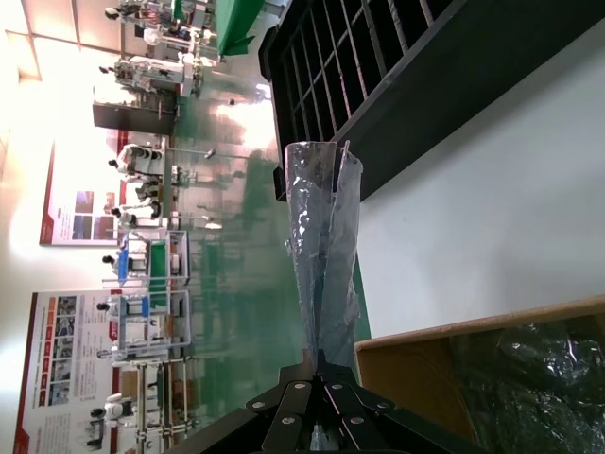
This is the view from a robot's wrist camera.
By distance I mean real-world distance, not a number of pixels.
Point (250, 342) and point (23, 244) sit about 16.1 feet from each other.
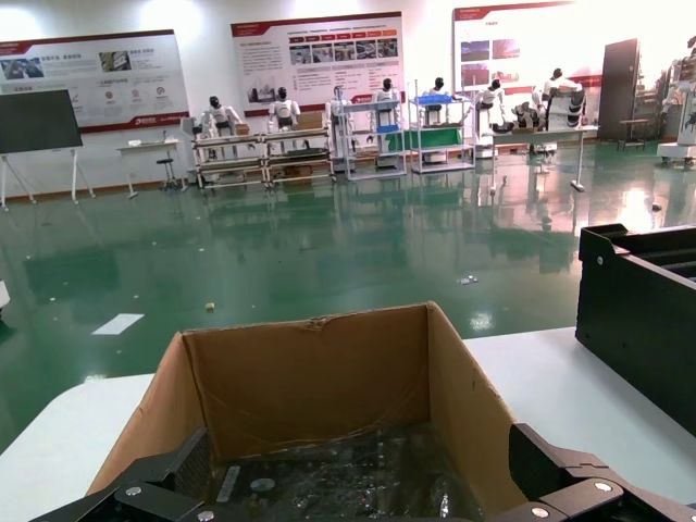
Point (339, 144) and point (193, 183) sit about 7.7 feet from each other.
